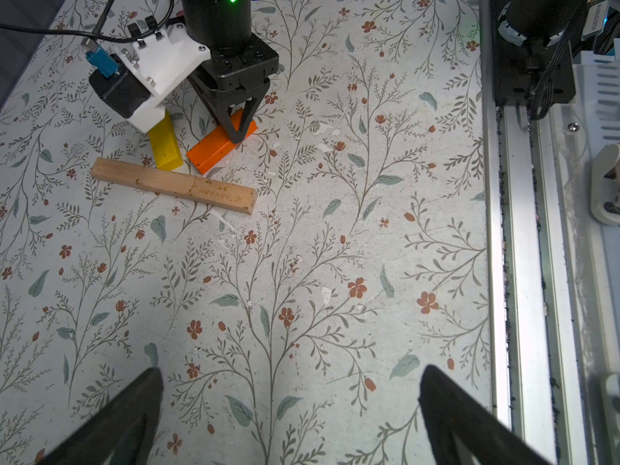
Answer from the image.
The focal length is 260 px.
Question: Where is the orange block at (215, 146) left-right relative to the gripper fingers, and how far in millimetres? A rough figure will do.
Answer: 87 mm to the left

Question: In image space from the wrist cam, does the gripper go up or down toward the yellow block at (166, 150)?
Answer: up

Question: distance left right from fingers to the tan wooden plank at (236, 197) in millimetres? A rough figure will do.
Answer: 58 mm to the left

Question: How far do the fingertips need to slide left or right to match up with the yellow block at (166, 150) in millimetres? A rough figure will do.
Answer: 152 mm to the left

Question: How deep is the yellow block at (166, 150) relative to the fingertips, in the gripper's pointing direction in millimetres? A rough figure will do.
Answer: 269 mm

